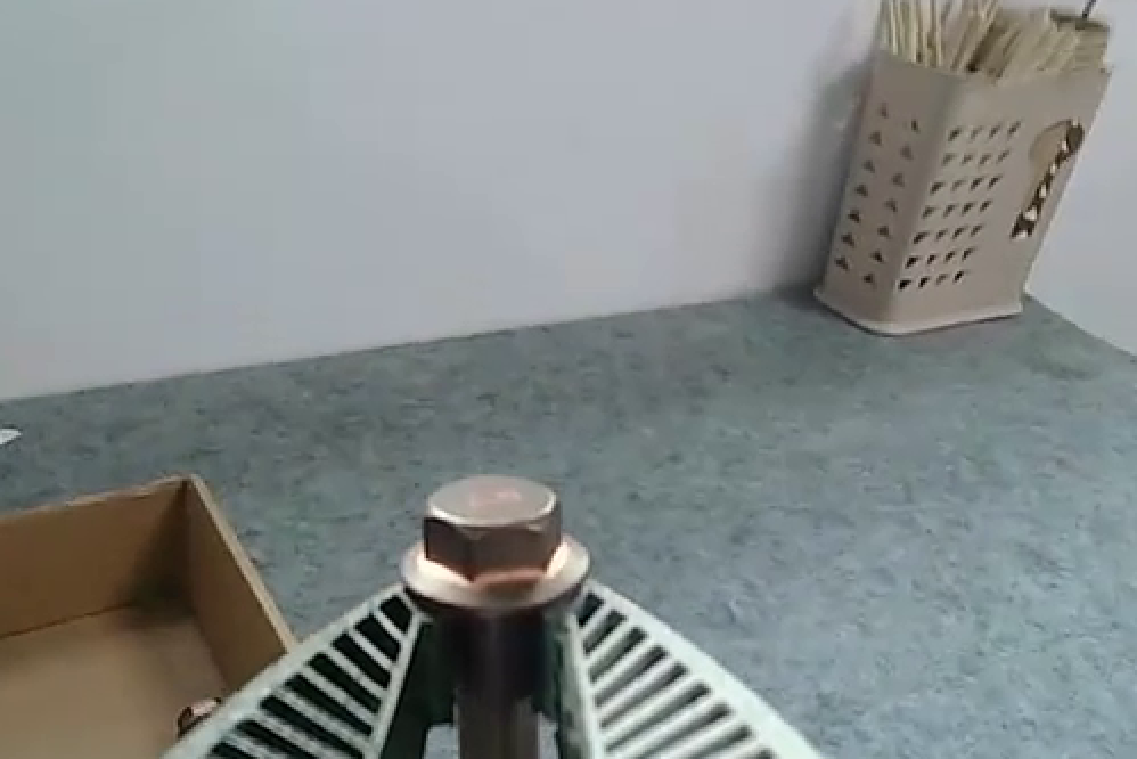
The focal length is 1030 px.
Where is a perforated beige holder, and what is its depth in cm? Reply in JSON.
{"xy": [962, 158], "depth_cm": 60.4}
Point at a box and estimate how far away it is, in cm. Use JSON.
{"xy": [10, 662], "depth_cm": 34.5}
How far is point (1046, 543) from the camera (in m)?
0.484
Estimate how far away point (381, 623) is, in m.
0.114
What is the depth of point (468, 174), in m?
0.532
